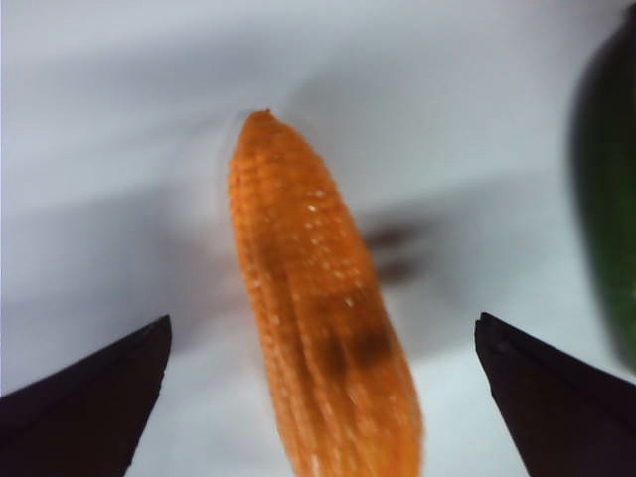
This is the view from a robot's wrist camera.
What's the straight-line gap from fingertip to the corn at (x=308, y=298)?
approx. 12 mm
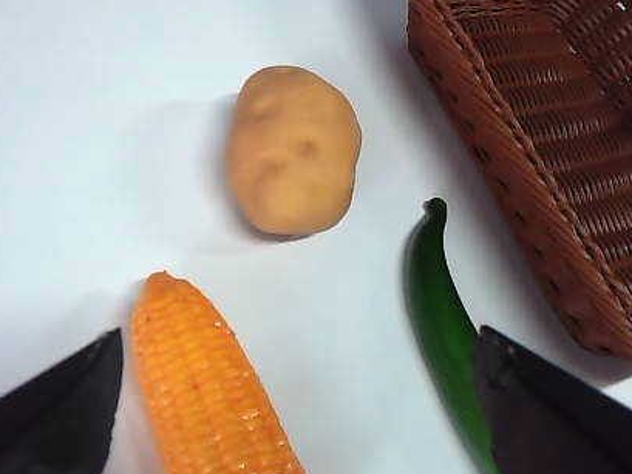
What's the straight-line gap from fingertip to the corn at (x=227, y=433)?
approx. 122 mm
